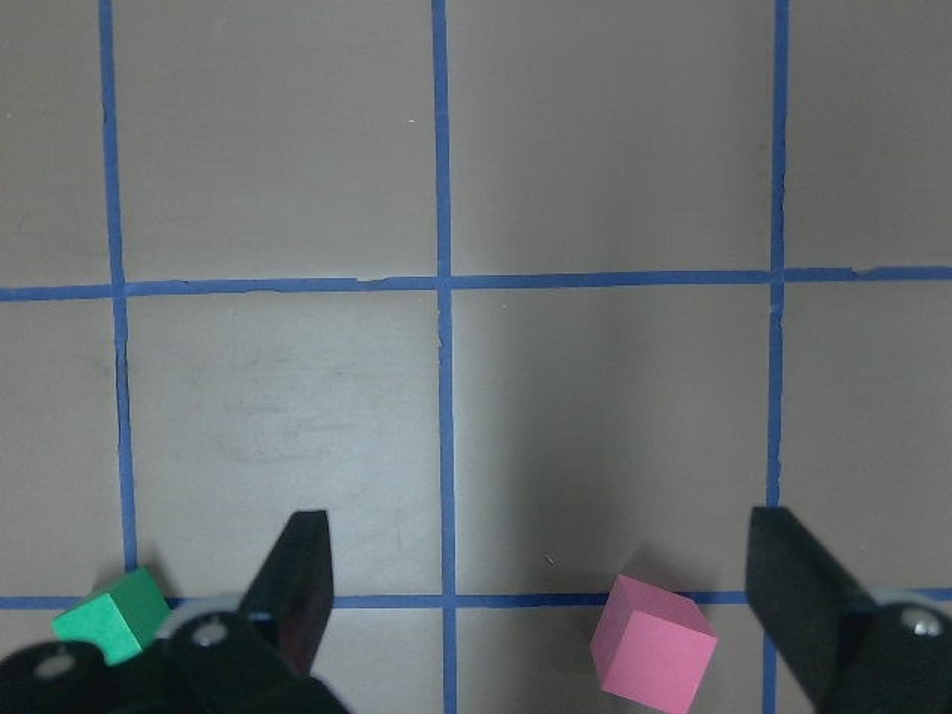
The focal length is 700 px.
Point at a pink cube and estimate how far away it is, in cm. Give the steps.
Pixel: (652, 643)
Edge pixels: (598, 627), (706, 666)
Span in the image = √((706 − 598)² + (666 − 627)²) = 115 px
Real span ≈ 7.7 cm
Depth = focal length × real span / span in the image = 700 × 7.7 / 115 = 46.9 cm
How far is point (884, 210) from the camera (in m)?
0.496
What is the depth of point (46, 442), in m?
0.518
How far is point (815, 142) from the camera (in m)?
0.493
